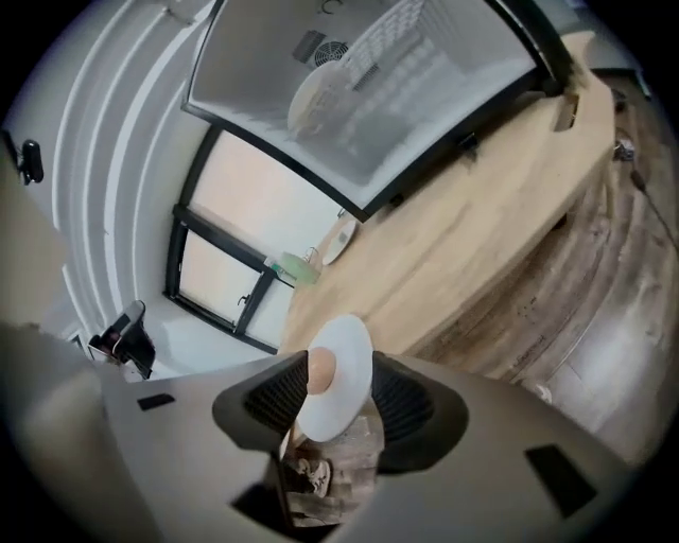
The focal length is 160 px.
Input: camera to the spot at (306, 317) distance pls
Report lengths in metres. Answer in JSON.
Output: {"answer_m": 0.380}
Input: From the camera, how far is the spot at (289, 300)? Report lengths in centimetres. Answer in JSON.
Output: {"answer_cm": 128.7}
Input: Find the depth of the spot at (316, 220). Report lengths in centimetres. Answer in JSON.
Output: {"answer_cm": 104.1}
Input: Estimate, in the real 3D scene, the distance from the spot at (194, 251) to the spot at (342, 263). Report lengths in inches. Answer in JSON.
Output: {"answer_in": 53.2}
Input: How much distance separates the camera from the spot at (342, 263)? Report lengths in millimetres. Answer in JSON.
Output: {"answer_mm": 363}
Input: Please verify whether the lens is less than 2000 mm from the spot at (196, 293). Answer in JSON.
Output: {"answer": true}
